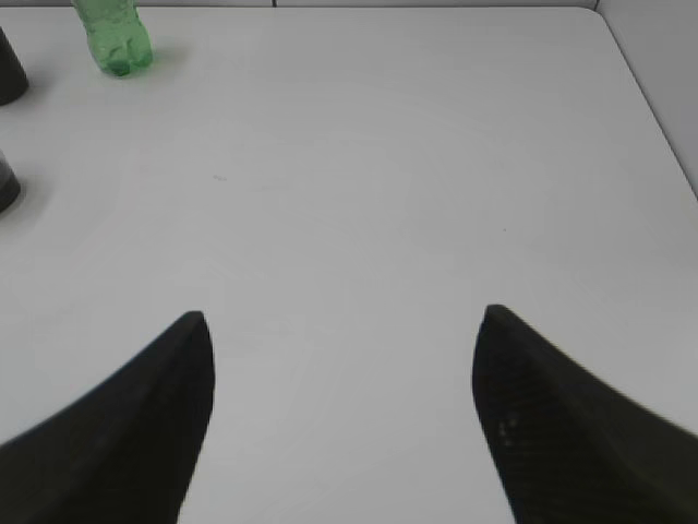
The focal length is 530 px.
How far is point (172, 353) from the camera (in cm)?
9.6
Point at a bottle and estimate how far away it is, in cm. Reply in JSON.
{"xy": [117, 35], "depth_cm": 51.9}
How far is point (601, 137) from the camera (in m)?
0.50
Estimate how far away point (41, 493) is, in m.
0.06
